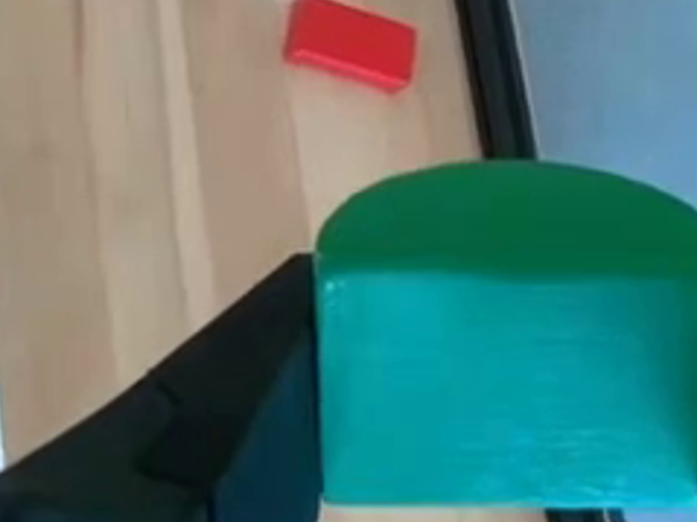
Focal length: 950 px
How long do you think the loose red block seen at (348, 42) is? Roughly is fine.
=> approx. 7cm
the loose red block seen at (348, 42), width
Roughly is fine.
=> approx. 4cm
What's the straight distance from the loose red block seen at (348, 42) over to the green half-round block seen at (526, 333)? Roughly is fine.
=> approx. 37cm
